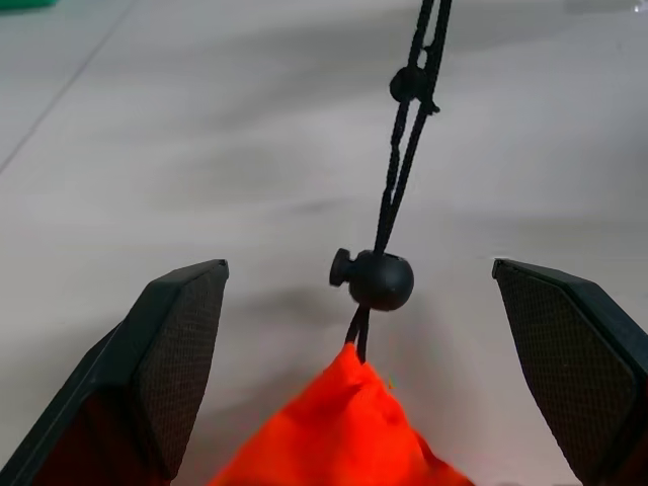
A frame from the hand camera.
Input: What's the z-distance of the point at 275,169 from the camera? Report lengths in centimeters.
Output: The point at 275,169 sits about 17.7 centimeters away.
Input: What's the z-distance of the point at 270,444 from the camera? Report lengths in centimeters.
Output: The point at 270,444 sits about 9.1 centimeters away.
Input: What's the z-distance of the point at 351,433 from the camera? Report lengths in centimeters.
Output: The point at 351,433 sits about 9.1 centimeters away.
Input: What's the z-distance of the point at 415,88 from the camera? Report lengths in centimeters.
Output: The point at 415,88 sits about 9.9 centimeters away.
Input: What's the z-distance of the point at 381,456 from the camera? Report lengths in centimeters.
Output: The point at 381,456 sits about 8.9 centimeters away.
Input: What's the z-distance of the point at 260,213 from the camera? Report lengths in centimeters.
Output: The point at 260,213 sits about 15.9 centimeters away.
